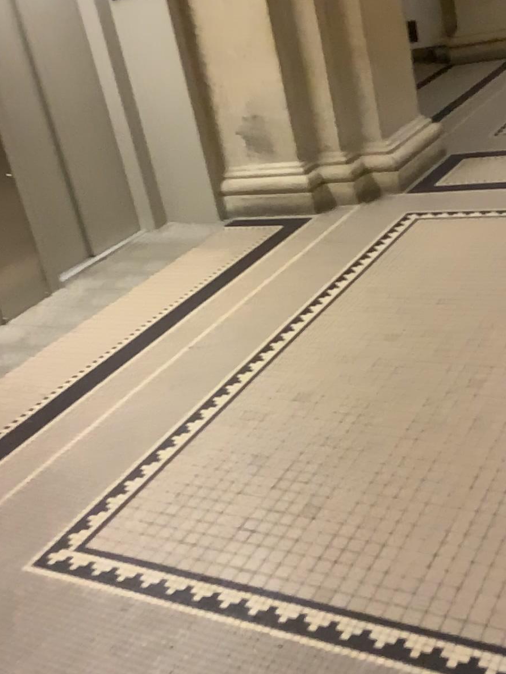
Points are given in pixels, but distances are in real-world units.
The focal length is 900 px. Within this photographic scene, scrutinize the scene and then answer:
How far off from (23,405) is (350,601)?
5.59 feet

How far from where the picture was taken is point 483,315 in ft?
10.5

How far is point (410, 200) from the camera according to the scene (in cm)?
453

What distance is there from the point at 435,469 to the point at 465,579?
45 cm

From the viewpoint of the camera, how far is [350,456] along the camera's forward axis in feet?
8.50

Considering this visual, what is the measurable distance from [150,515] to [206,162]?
276 centimetres

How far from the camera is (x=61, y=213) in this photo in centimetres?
471

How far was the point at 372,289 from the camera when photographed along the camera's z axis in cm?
361

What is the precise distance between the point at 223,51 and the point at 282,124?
0.50 meters

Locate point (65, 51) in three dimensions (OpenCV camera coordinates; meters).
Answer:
(-0.99, -1.51, 4.64)

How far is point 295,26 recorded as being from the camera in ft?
14.9

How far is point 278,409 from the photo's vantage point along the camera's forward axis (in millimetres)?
2927

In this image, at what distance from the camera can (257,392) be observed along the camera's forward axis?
3058 millimetres

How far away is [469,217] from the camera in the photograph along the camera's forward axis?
13.6 ft

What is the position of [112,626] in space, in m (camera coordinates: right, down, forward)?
(-0.33, 0.67, 2.17)

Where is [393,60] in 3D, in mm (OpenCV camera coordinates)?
(775, -1523, 4814)

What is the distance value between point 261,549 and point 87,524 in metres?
0.55
